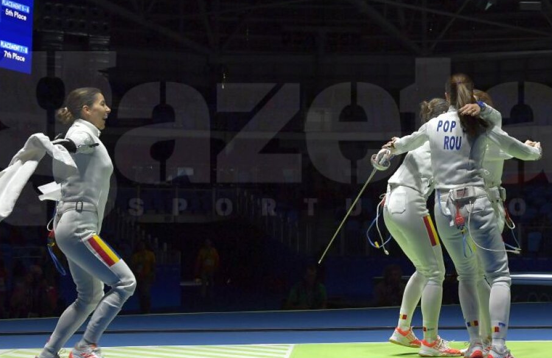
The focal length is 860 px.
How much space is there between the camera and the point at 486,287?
18.5 feet

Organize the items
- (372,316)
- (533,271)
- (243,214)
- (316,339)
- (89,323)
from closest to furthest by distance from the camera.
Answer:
(89,323) → (316,339) → (372,316) → (533,271) → (243,214)

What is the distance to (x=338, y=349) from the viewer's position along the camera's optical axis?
6602mm

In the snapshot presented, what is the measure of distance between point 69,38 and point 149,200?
12.8 feet

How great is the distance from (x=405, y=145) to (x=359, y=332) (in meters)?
2.68

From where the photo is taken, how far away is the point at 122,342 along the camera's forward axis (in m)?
7.36

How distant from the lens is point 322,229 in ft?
57.3

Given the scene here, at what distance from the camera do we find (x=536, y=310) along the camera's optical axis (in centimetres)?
1078

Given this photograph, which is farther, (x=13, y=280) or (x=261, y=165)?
(x=261, y=165)

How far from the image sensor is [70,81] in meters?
17.9

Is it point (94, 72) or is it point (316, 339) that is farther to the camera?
point (94, 72)

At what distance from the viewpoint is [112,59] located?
1976cm

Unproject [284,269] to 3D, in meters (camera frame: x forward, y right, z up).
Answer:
(15.59, 0.15, -1.64)

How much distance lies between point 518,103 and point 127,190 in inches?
369

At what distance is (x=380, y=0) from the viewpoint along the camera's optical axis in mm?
18162

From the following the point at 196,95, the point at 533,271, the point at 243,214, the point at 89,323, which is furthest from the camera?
the point at 196,95

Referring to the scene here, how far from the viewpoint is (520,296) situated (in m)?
12.5

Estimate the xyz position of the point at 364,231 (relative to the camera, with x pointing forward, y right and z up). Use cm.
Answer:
(1504, 156, -91)

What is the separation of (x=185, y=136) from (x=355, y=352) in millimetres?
13339

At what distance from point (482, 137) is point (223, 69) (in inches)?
636

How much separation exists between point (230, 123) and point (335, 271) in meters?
7.43

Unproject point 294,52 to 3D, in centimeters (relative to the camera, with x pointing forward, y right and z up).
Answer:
(2211, 49, 328)

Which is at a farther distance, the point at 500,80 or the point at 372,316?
the point at 500,80
